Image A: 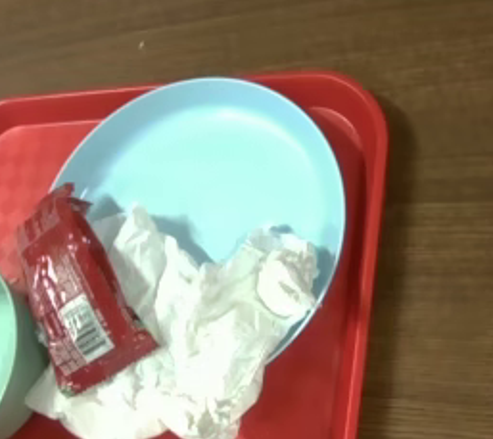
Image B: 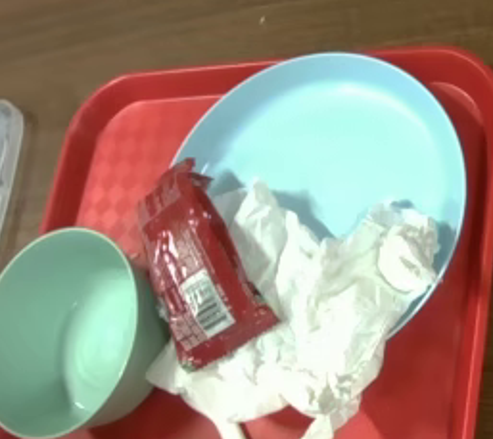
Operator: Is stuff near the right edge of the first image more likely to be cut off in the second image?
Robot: yes
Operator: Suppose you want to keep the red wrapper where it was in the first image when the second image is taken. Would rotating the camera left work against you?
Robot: yes
